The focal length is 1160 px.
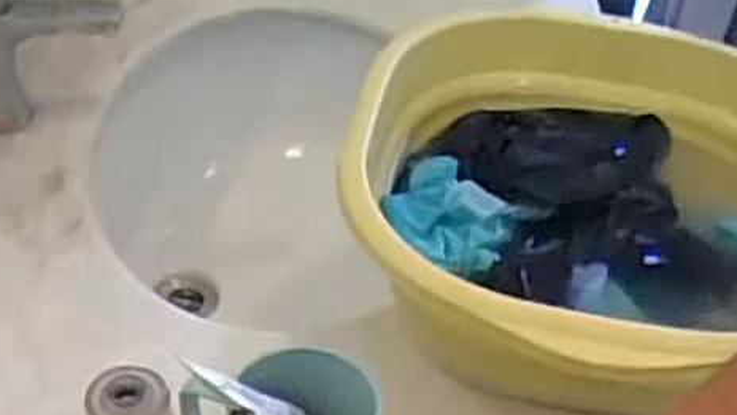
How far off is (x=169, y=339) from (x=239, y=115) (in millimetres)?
357

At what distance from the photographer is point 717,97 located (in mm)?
853

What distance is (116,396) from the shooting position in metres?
0.638

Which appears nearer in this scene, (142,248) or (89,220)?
(89,220)

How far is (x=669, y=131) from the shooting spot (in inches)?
34.15

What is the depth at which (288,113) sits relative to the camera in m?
1.085

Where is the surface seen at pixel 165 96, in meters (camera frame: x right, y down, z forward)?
(-0.185, -0.101, 1.056)

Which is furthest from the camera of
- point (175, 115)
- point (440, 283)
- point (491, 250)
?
point (175, 115)

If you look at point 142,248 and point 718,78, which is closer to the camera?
point 718,78

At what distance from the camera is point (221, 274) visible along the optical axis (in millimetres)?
1084

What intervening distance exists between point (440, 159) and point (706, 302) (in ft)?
0.660

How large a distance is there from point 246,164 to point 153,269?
0.130 m

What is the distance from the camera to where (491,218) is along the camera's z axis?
772 millimetres

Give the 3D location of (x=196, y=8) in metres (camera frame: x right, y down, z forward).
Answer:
(-0.173, -0.200, 1.168)

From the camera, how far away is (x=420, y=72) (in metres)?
0.844

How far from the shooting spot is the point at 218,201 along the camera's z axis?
1073mm

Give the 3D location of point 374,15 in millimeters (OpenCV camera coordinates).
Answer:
(6, -204, 1238)

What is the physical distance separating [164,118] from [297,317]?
22.2 centimetres

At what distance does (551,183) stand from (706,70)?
0.519 ft

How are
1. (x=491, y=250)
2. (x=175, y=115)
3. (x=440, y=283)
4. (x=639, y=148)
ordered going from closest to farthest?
(x=440, y=283), (x=491, y=250), (x=639, y=148), (x=175, y=115)

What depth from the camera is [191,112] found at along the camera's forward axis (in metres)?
1.062

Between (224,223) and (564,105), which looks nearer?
(564,105)

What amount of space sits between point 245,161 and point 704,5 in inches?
26.55
